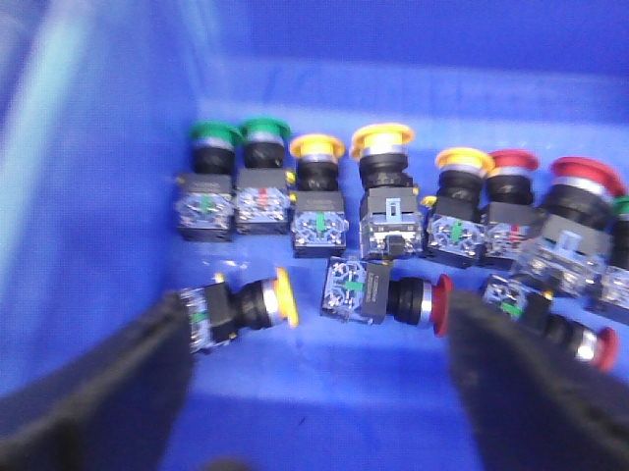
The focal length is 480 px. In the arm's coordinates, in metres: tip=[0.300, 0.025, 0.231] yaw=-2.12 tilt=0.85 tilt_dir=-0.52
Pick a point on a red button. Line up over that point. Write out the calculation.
Red button: pixel (391, 292)
Spot straight below the gripper: (312, 426)
Error right in the picture ~ 0.046 m
Error up in the picture ~ 0.069 m
Picture right, in the arm's axes = (cos(yaw), sin(yaw)) = (cos(-2.12), sin(-2.12)) = (-0.522, -0.853)
Picture up, in the arm's axes = (-sin(yaw), cos(yaw)) = (0.853, -0.522)
Move = error right * picture right + error up * picture up = 0.046 * (-0.522, -0.853) + 0.069 * (0.853, -0.522) = (0.035, -0.075) m
Target = tip + move = (0.300, 0.025) + (0.035, -0.075) = (0.335, -0.050) m
Length of the move = sqrt(0.035**2 + (-0.075)**2) = 0.083 m
Lined up to begin with (within 0.02 m)? 0.083 >= 0.02, so no
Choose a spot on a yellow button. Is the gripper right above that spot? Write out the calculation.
Yellow button: pixel (246, 302)
Spot straight below the gripper: (312, 426)
Error right in the picture ~ -0.037 m
Error up in the picture ~ 0.059 m
Picture right, in the arm's axes = (cos(yaw), sin(yaw)) = (cos(-2.12), sin(-2.12)) = (-0.522, -0.853)
Picture up, in the arm's axes = (-sin(yaw), cos(yaw)) = (0.853, -0.522)
Move = error right * picture right + error up * picture up = -0.037 * (-0.522, -0.853) + 0.059 * (0.853, -0.522) = (0.070, 0.001) m
Target = tip + move = (0.300, 0.025) + (0.070, 0.001) = (0.370, 0.026) m
Length of the move = sqrt(0.070**2 + 0.001**2) = 0.070 m
Lined up (within 0.02 m)? 0.070 >= 0.02, so no
